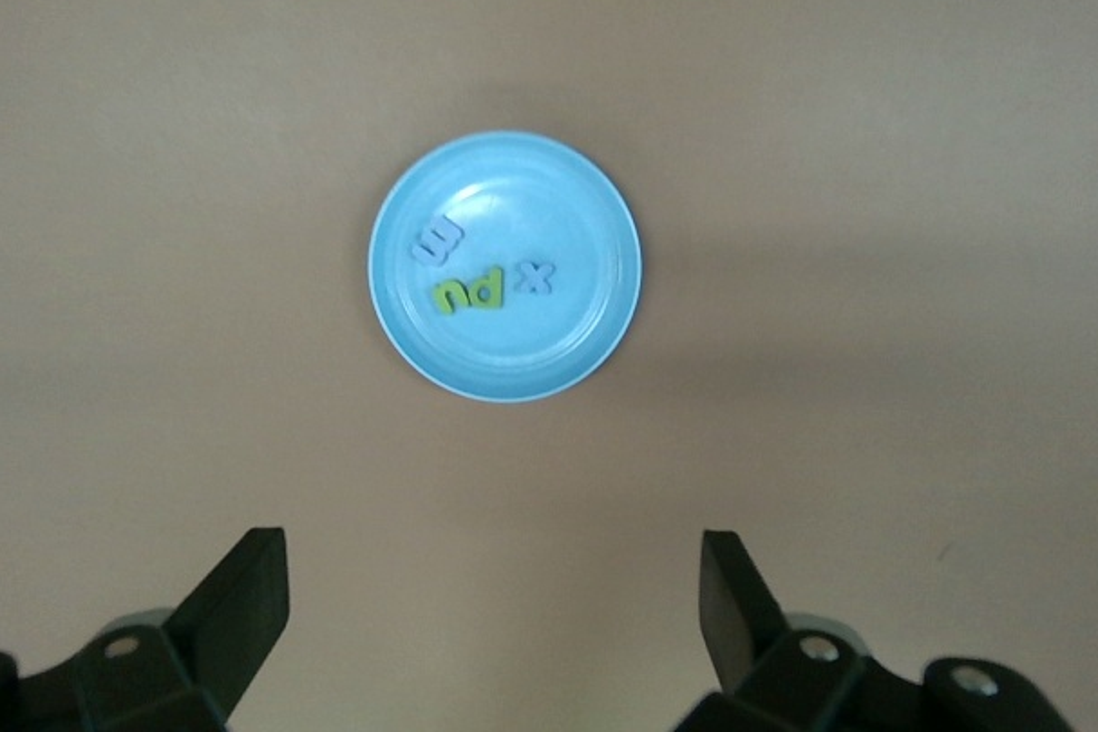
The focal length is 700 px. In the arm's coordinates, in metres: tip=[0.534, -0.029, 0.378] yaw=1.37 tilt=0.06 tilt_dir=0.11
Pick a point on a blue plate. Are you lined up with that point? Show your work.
Blue plate: pixel (505, 244)
Where the gripper would land: (515, 316)
Error right in the image ~ -0.006 m
Error up in the image ~ 0.056 m
Image right, in the arm's axes = (cos(yaw), sin(yaw)) = (cos(1.37), sin(1.37)) = (0.199, 0.980)
Image up, in the arm's axes = (-sin(yaw), cos(yaw)) = (-0.980, 0.199)
Move = error right * image right + error up * image up = -0.006 * (0.199, 0.980) + 0.056 * (-0.980, 0.199) = (-0.056, 0.005) m
Goal = tip + move = (0.534, -0.029) + (-0.056, 0.005) = (0.478, -0.024) m
Length of the move = sqrt((-0.056)**2 + 0.005**2) = 0.056 m
Lined up (within 0.02 m)? 0.056 >= 0.02, so no
